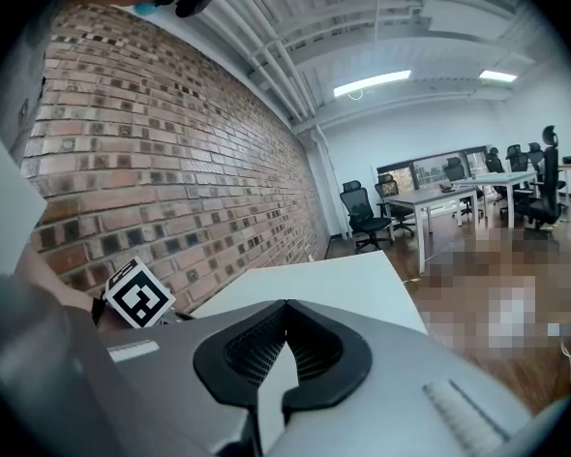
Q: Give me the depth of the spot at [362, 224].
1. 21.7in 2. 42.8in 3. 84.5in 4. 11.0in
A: 3
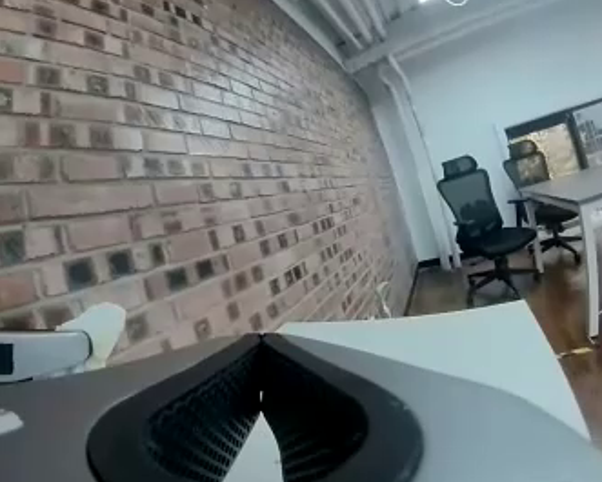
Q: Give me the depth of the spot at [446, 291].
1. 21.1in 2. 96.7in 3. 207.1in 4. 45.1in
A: 2
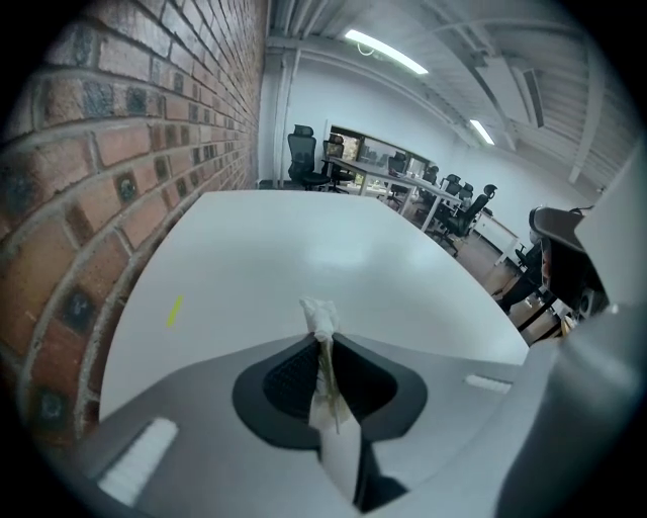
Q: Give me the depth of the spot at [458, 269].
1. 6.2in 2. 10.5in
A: 2
